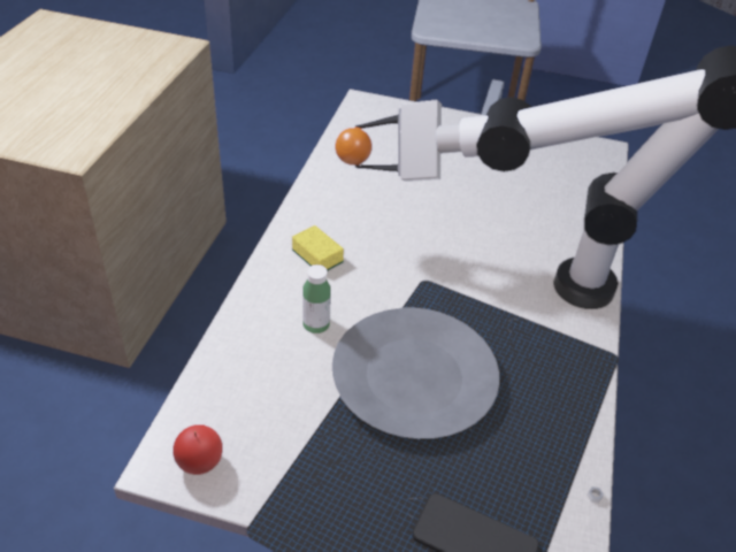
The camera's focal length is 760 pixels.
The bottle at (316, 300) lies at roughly 1.2 meters from the camera.
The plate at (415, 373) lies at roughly 1.2 meters from the camera.
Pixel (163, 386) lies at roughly 2.0 meters from the camera.
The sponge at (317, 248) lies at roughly 1.4 meters from the camera.
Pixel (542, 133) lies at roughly 1.2 meters from the camera.
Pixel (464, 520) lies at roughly 1.0 meters from the camera.
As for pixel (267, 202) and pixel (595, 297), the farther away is pixel (267, 202).
